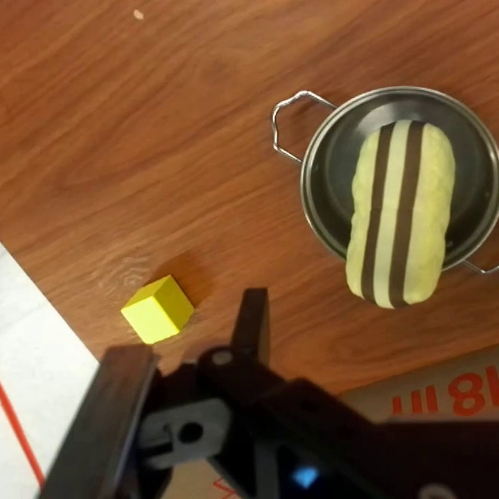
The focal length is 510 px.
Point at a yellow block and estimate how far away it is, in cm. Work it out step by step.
Location: (156, 310)
Edge pixels: (133, 329), (184, 293)
Apparent size = √((184 - 133)² + (329 - 293)²) = 62 px
Real size ≈ 3.9 cm
Depth = focal length × real size / apparent size = 510 × 3.9 / 62 = 32.1 cm
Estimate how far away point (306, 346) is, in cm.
34.8
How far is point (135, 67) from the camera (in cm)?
28.7
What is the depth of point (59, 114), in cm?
31.0
